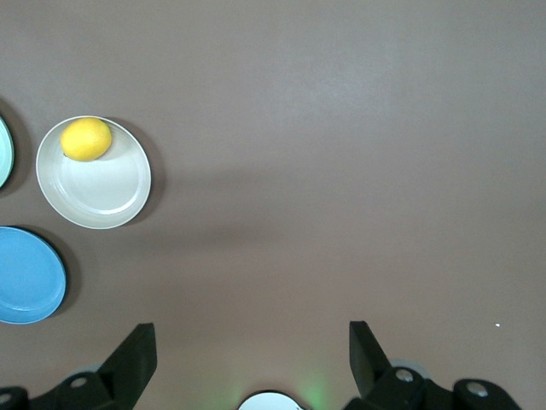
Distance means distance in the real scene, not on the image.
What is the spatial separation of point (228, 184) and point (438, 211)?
0.395 m

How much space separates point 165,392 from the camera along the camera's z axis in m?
0.712

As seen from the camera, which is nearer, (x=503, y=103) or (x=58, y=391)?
(x=58, y=391)

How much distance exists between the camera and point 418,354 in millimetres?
690

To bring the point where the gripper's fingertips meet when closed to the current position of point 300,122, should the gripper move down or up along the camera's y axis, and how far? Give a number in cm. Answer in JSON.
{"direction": "up", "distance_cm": 20.6}

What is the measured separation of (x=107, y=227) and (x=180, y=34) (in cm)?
35.6

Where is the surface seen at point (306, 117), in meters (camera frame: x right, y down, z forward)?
(0.055, -0.154, 0.573)

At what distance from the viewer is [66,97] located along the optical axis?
56.5 centimetres

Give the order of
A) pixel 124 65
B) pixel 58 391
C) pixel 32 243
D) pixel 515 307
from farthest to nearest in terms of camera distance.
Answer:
1. pixel 515 307
2. pixel 32 243
3. pixel 124 65
4. pixel 58 391

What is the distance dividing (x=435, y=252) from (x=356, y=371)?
0.568 metres

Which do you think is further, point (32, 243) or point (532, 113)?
point (32, 243)

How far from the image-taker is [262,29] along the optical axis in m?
0.539

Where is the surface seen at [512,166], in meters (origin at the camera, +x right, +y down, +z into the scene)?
(0.432, -0.071, 0.594)

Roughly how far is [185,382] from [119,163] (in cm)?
47.8

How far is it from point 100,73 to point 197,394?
0.666 m

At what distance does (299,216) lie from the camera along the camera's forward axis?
2.024ft

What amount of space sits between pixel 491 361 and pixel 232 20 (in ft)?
2.763

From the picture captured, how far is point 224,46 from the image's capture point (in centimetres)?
54.6

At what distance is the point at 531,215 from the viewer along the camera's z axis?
0.617m

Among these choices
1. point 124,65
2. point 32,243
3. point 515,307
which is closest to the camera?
point 124,65

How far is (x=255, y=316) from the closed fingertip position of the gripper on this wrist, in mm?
530

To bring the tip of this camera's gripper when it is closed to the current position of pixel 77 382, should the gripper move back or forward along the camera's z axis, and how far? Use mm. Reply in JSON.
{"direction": "back", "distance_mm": 62}

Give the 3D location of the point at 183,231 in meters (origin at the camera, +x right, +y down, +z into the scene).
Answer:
(-0.172, 0.048, 0.624)

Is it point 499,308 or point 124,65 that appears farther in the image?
point 499,308

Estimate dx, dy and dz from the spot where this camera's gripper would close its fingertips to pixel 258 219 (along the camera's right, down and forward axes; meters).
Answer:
(-0.020, -0.036, 0.454)

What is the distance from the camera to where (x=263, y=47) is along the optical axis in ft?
1.790

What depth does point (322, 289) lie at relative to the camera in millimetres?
653
